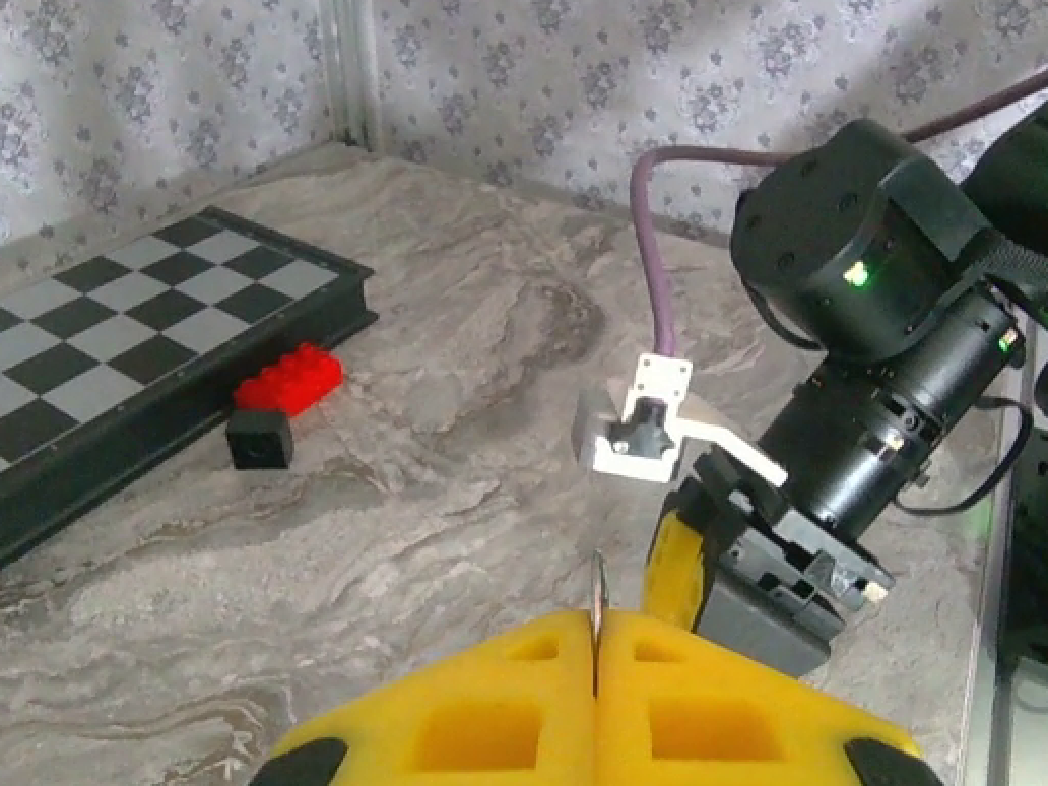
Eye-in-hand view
**Question:** If the photo were flipped vertically, which side would the checkerboard @ (x=161, y=317) be on, right or left?
**Answer:** left

**Question:** If the image centre were the origin and the x-axis pointed right, would the black block @ (x=256, y=431)'s x value be positive or negative?
**Answer:** negative

